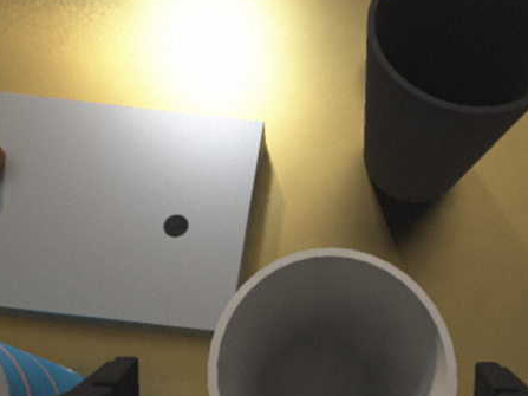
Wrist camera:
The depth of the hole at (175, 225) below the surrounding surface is 0.015 meters.
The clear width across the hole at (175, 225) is 0.013 meters.
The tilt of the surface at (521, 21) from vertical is 7 degrees.
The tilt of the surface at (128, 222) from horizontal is 0 degrees.
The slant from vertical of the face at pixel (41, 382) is 0 degrees.
